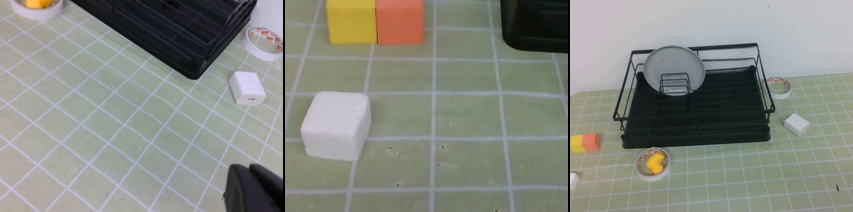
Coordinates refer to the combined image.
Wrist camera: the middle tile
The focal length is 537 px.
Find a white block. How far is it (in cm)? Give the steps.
Position in the image: (336, 125)
Edge pixels: (331, 159), (340, 92)
Apparent size = sqrt((340 - 331)**2 + (159 - 92)**2) = 68 px
Physical size ~ 4.4 cm
Depth = focal length * physical size / apparent size = 537 * 4.4 / 68 = 34.7 cm
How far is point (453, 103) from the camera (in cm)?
41.1
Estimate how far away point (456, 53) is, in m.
0.459
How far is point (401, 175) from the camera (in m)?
0.352
